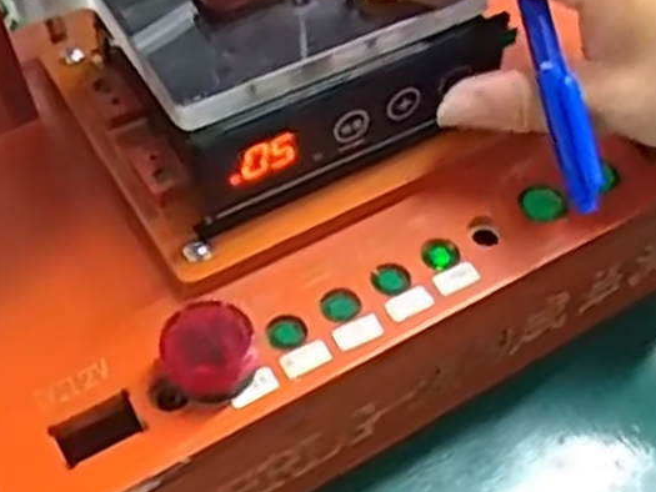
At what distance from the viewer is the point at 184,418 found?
30.9cm

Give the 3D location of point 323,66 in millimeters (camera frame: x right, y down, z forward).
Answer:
(-1, -63, 355)

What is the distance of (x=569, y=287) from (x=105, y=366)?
169 millimetres

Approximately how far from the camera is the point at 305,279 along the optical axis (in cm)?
33.6

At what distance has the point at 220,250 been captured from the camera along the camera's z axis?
336 mm

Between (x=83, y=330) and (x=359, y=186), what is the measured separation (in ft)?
0.342

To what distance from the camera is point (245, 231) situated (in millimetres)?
340

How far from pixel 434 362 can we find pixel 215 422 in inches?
3.31

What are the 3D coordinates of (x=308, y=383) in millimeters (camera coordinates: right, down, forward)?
(-6, 44, 317)

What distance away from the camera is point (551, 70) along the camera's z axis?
31.5 cm

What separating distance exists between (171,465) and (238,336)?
4.3cm

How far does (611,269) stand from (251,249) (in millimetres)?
141

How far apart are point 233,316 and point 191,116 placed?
0.207ft

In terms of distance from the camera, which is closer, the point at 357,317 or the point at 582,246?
the point at 357,317

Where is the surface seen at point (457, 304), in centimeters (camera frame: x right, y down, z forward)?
(4.4, 2.0, 33.4)

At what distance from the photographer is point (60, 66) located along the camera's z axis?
1.263 ft

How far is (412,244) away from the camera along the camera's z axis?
34.5 cm

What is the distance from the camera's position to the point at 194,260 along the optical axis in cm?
33.3

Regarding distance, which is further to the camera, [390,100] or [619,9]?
[390,100]

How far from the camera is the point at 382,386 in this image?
0.341m
